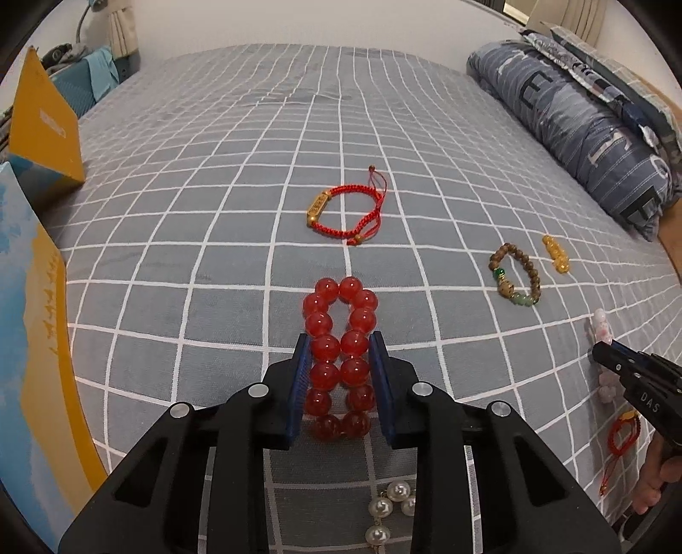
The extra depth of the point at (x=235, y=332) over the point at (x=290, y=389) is six centimetres.
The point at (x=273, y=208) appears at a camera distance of twenty centimetres.
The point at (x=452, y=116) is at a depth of forty-nine centimetres.
